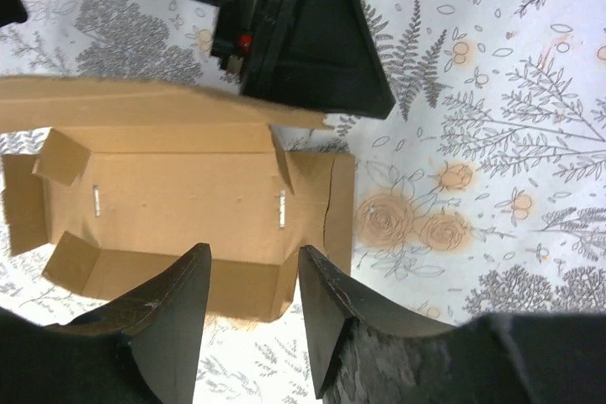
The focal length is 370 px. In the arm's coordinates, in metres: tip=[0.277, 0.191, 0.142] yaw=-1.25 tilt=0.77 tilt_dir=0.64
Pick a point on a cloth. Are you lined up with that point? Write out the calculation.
Cloth: at (481, 215)
Going straight down, the gripper lands at: (308, 203)
Error right in the image ≈ 0.120 m
Error up in the image ≈ -0.005 m
Image right, in the arm's axes = (cos(yaw), sin(yaw)) = (cos(-1.25), sin(-1.25)) = (0.315, -0.949)
Image up, in the arm's axes = (-sin(yaw), cos(yaw)) = (0.949, 0.315)
Move = error right × image right + error up × image up = 0.120 × (0.315, -0.949) + (-0.005) × (0.949, 0.315) = (0.033, -0.115) m
New position = tip + move = (0.277, 0.191) + (0.033, -0.115) = (0.310, 0.076) m
Length of the move = √(0.033² + (-0.115)²) = 0.120 m
Lined up (within 0.02 m)? 0.120 ≥ 0.02, so no
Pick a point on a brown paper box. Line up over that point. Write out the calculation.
Brown paper box: at (167, 145)
Going straight down, the gripper lands at: (308, 203)
Error right in the image ≈ -0.116 m
Error up in the image ≈ 0.045 m
Image right, in the arm's axes = (cos(yaw), sin(yaw)) = (cos(-1.25), sin(-1.25)) = (0.315, -0.949)
Image up, in the arm's axes = (-sin(yaw), cos(yaw)) = (0.949, 0.315)
Move = error right × image right + error up × image up = -0.116 × (0.315, -0.949) + 0.045 × (0.949, 0.315) = (0.006, 0.124) m
New position = tip + move = (0.277, 0.191) + (0.006, 0.124) = (0.283, 0.315) m
Length of the move = √(0.006² + 0.124²) = 0.124 m
Already lined up (within 0.02 m)? 0.124 ≥ 0.02, so no
